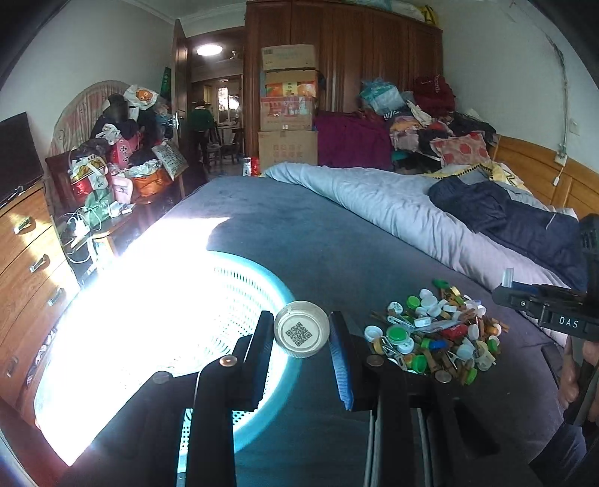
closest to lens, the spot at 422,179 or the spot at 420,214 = spot at 420,214
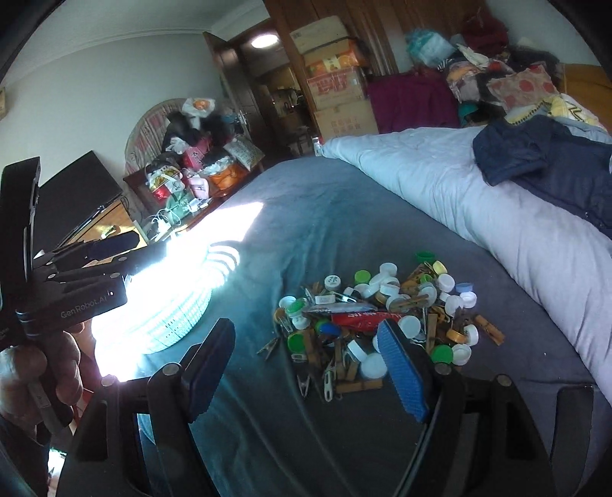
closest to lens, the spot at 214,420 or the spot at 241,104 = spot at 214,420
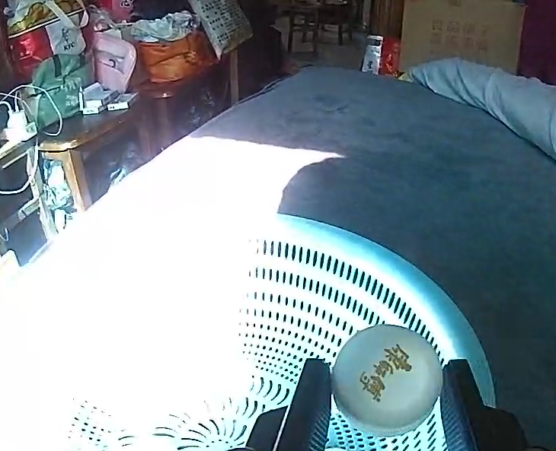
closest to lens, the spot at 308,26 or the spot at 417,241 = spot at 417,241
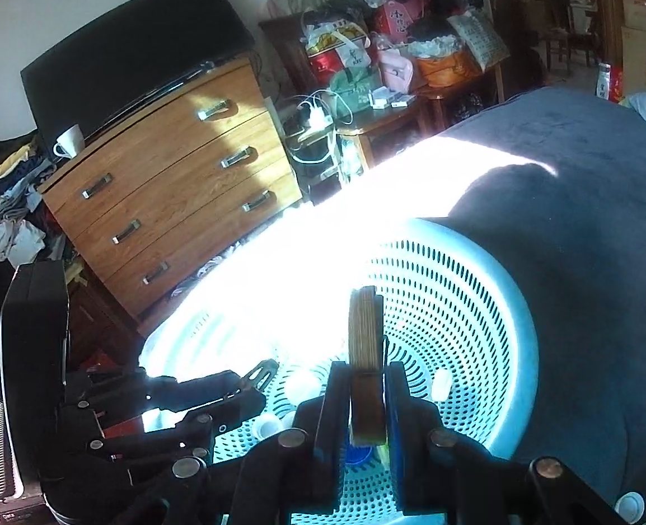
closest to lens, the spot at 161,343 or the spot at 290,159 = spot at 161,343
